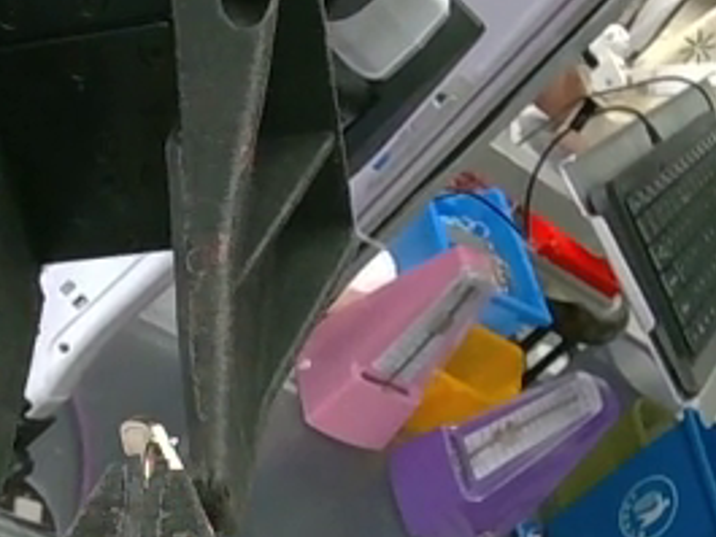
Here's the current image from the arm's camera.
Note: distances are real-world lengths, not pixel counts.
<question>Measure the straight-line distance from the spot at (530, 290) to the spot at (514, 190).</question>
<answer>0.332m</answer>
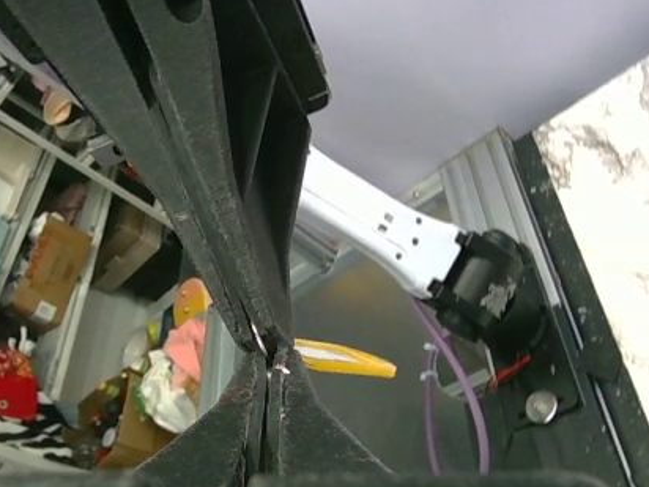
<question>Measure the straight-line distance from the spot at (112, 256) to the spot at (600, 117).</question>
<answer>2.454m</answer>
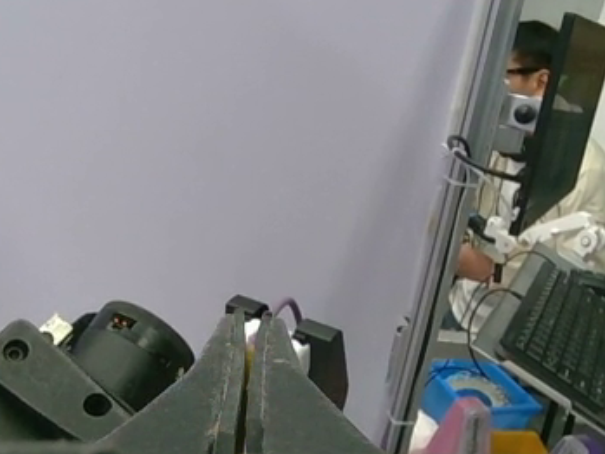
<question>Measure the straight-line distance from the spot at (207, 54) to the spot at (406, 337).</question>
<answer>0.432m</answer>
